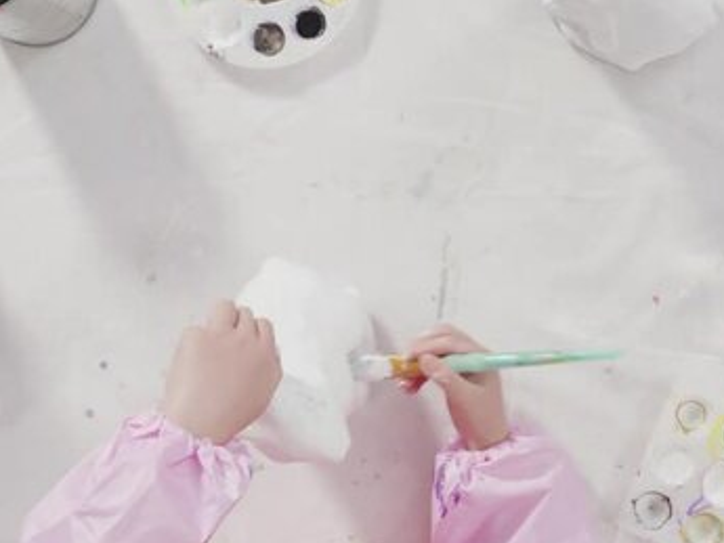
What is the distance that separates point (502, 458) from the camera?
678mm

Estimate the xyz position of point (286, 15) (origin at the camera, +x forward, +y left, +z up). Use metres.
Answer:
(0.75, 0.05, 0.18)

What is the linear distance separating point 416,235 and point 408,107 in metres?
0.09

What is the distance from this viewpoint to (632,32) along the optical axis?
660 mm

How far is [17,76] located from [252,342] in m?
0.31

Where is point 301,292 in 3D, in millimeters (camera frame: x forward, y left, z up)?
(675, 38, -13)

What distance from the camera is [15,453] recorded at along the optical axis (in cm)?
78

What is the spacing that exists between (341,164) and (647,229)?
0.22 meters

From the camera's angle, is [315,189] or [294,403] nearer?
[294,403]

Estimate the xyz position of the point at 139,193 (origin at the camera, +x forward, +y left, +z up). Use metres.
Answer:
(0.78, 0.16, 0.06)

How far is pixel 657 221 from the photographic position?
0.72m

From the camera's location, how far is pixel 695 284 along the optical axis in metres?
0.72

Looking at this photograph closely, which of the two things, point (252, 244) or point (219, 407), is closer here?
point (219, 407)

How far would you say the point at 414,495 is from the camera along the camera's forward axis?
74cm

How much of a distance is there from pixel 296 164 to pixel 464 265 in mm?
141

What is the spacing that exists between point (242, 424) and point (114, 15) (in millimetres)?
334

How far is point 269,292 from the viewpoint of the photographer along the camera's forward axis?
0.68m

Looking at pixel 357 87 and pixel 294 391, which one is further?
pixel 357 87

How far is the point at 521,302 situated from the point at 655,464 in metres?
0.14

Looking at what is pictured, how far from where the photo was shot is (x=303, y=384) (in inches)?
25.3

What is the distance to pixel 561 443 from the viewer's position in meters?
0.73
